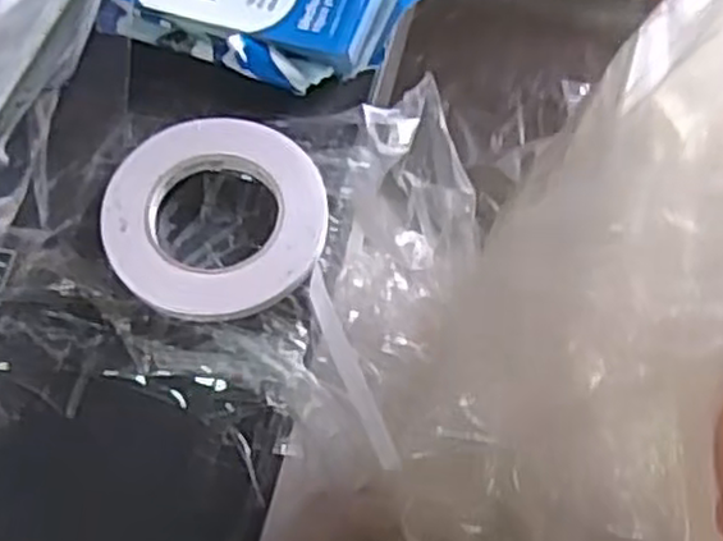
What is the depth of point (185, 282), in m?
0.538
